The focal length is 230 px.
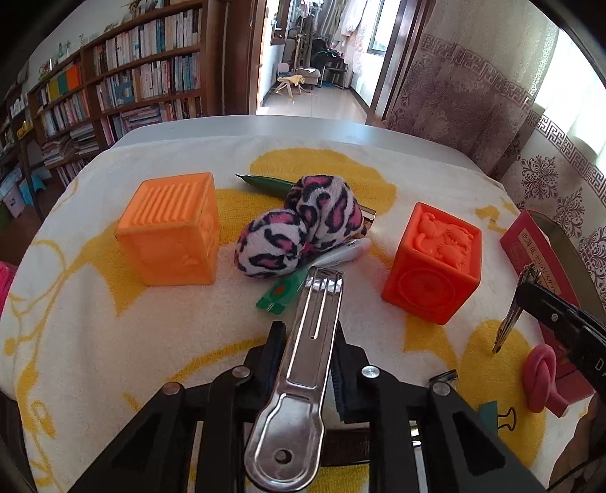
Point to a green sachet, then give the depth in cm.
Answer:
(280, 296), 14.1 cm

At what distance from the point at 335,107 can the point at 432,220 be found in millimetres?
3192

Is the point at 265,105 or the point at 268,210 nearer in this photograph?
the point at 268,210

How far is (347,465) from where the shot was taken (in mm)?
77

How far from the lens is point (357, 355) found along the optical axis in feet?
0.296

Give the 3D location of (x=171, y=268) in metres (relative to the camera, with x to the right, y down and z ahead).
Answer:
(-0.083, 0.001, 0.126)

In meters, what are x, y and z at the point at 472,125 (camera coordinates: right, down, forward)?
(0.385, -0.331, 0.366)

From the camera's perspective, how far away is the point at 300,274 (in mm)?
146

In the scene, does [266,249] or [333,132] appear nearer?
[266,249]

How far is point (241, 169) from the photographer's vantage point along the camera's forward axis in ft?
0.754

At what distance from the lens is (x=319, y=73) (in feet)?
8.894

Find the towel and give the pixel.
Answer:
[75,341]

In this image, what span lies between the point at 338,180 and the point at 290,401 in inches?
4.75

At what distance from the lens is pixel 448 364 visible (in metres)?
0.129

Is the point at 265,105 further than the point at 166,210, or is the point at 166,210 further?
the point at 265,105

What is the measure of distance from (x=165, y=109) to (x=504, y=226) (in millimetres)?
1429

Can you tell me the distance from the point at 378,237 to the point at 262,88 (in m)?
2.808

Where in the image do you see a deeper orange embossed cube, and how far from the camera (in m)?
[431, 266], 0.114 m

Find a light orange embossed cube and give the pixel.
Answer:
[170,228]

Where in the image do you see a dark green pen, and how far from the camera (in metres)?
[265, 184], 0.195 metres

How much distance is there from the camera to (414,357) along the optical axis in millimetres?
131

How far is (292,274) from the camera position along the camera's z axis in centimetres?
14.8
